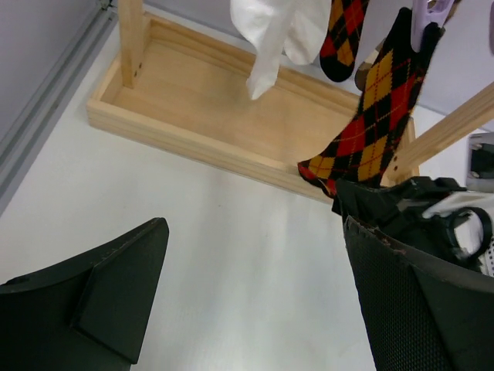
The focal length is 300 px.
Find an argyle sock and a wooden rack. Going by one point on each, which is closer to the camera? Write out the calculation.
Argyle sock: at (359, 154), depth ~ 31.8 cm
Wooden rack: at (170, 94), depth ~ 53.2 cm
Comparison: 31.8 < 53.2
Closer: argyle sock
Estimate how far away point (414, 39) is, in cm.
23.7
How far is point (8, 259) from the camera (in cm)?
36.0
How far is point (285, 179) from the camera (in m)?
0.493
